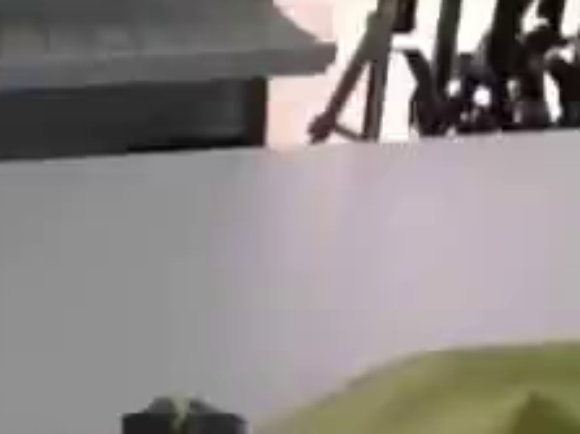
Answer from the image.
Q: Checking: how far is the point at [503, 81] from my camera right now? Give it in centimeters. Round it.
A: 129
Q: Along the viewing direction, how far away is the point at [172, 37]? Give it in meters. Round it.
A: 1.13
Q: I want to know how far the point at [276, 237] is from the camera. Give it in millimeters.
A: 503
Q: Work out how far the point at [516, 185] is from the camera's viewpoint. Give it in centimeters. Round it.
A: 60
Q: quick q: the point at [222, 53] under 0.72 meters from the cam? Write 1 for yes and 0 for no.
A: 0
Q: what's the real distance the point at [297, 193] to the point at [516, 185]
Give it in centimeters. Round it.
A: 15
